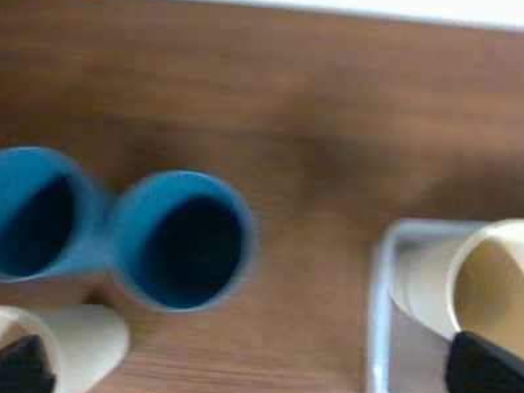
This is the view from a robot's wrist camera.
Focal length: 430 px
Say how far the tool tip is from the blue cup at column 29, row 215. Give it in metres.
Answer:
Looks like 0.321 metres.
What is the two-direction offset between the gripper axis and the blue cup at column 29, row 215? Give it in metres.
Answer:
You'd move 0.185 metres to the left and 0.092 metres down.
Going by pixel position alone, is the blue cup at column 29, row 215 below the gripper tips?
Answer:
No.
